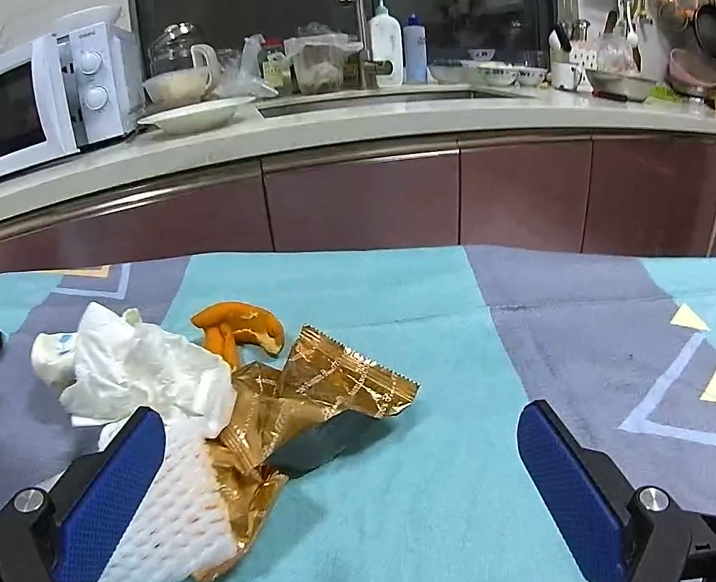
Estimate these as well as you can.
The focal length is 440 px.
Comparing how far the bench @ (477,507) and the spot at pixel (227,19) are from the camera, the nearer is the bench @ (477,507).
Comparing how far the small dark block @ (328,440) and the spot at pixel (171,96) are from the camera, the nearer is the small dark block @ (328,440).
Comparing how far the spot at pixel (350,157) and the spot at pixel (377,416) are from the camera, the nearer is the spot at pixel (377,416).
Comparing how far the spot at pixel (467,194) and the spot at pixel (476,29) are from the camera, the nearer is the spot at pixel (467,194).
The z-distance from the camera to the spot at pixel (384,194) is 723mm.
